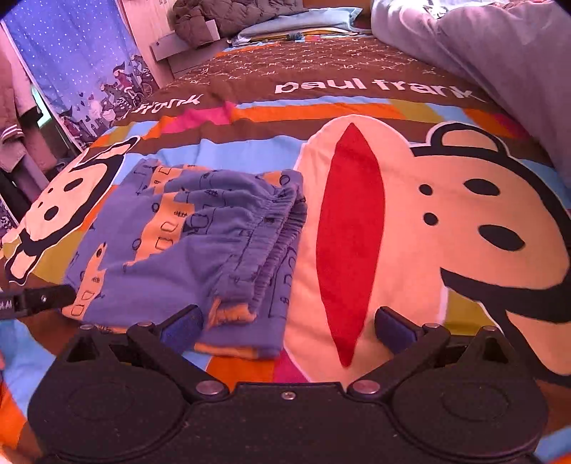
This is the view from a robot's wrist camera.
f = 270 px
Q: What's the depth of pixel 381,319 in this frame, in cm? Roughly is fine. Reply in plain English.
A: The camera sees pixel 381,319 at a depth of 13 cm.
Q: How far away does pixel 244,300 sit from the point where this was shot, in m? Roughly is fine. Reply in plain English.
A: Relative to the camera, pixel 244,300 sits at a depth of 0.15 m.
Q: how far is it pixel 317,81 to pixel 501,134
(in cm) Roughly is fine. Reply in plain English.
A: The segment joining pixel 317,81 and pixel 501,134 has a length of 36 cm.
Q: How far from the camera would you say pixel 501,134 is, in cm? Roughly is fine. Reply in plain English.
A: Along the camera's viewing axis, pixel 501,134 is 27 cm out.
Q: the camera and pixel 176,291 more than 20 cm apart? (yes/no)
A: No
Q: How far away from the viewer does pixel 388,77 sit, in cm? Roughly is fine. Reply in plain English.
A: Along the camera's viewing axis, pixel 388,77 is 45 cm out.
